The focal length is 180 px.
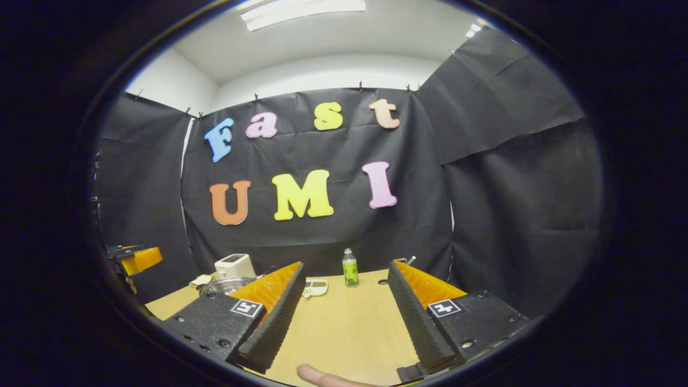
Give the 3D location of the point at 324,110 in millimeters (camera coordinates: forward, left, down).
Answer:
(1050, 142, -678)

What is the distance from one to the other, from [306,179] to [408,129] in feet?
2.490

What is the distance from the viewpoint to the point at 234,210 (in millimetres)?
915

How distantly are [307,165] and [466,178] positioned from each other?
92.9cm

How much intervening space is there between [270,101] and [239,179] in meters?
0.677

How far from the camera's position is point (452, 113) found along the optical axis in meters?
0.737

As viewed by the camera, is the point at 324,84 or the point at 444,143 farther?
the point at 324,84

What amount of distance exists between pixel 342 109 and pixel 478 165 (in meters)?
0.939

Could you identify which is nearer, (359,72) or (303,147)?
(303,147)

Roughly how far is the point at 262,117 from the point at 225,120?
0.299m

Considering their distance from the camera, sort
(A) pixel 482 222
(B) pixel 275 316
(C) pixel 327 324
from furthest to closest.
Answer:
(A) pixel 482 222 → (C) pixel 327 324 → (B) pixel 275 316

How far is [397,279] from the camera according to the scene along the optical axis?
11.3 cm

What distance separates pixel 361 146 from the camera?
1030 millimetres

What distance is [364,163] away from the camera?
3.403 ft

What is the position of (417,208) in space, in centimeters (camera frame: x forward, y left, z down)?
(101.0, -45.0, 7.3)

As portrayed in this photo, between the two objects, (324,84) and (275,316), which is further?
(324,84)

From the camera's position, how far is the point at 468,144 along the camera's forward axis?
27.28 inches

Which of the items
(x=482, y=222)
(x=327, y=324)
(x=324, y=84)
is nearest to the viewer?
(x=327, y=324)

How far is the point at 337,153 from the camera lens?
40.97 inches

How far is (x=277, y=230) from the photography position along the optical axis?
966 millimetres

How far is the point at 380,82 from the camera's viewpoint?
1169mm

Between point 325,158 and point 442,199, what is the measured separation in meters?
0.792

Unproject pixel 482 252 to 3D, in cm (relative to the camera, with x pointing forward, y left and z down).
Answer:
(66.4, -72.8, 33.2)
